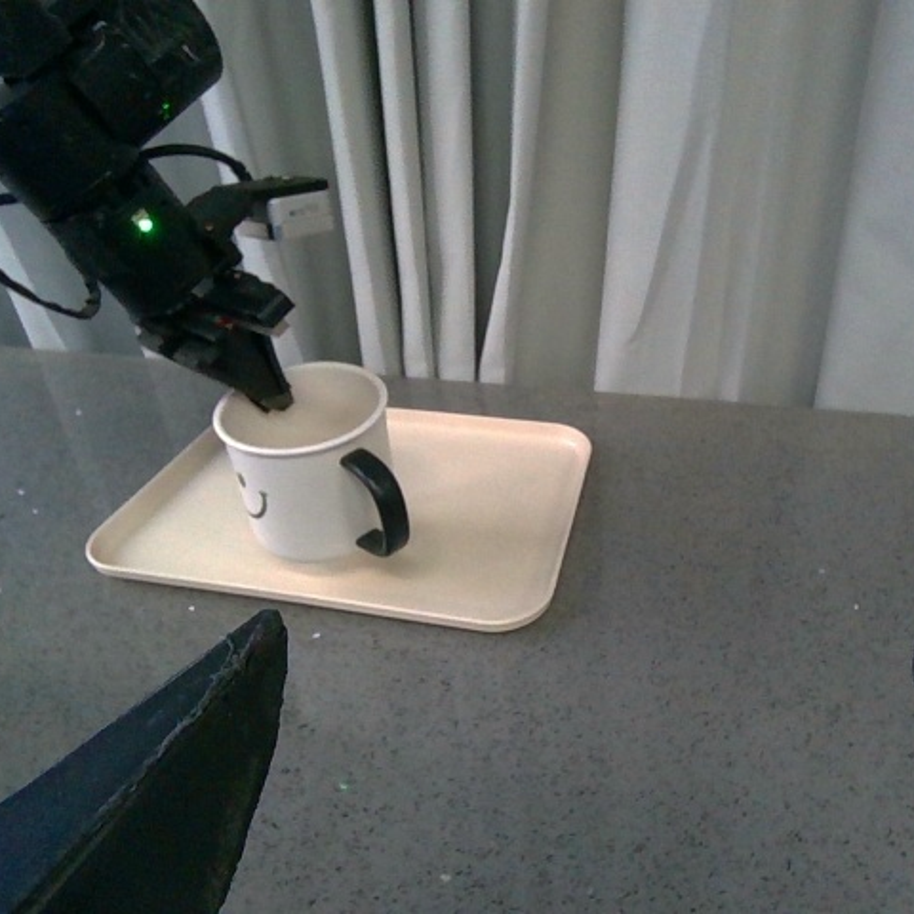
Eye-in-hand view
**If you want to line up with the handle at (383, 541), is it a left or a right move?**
left

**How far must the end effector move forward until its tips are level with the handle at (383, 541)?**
27.6 centimetres

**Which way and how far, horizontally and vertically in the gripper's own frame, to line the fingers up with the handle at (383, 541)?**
9.8 centimetres to the left, 18.4 centimetres down

